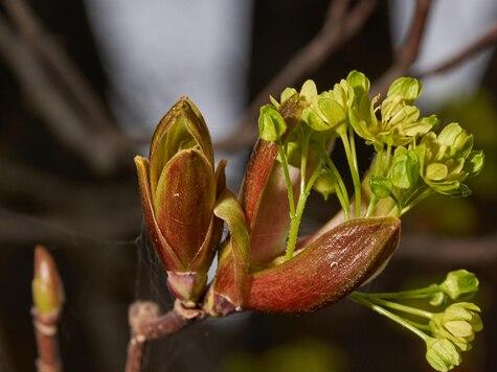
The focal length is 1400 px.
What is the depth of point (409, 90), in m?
0.135
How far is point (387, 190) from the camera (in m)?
0.130
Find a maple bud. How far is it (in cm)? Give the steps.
Pixel: (182, 198)
Edge pixels: (178, 101), (186, 304)
Span in the image = √((186 − 178)² + (304 − 101)²) = 203 px
Real span ≈ 1.9 cm
Depth = focal length × real span ÷ span in the image = 1400 × 1.9 ÷ 203 = 13.1 cm
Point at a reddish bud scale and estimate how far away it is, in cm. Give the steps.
Pixel: (319, 270)
Edge pixels: (215, 309), (399, 234)
Span in the image = √((399 − 215)² + (309 − 234)²) = 199 px
Real span ≈ 1.9 cm
Depth = focal length × real span ÷ span in the image = 1400 × 1.9 ÷ 199 = 13.4 cm
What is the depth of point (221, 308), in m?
0.137
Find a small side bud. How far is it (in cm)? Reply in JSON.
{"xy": [46, 283], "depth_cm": 15.6}
